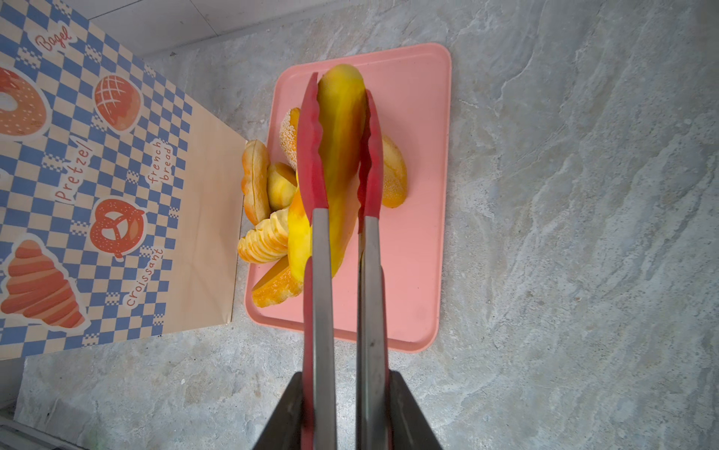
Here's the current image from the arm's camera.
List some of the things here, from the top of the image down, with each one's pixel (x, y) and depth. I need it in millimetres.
blue checkered bakery box: [67, 79]; 214 mm
pink tray: [410, 87]; 350 mm
round bread roll: [395, 179]; 300 mm

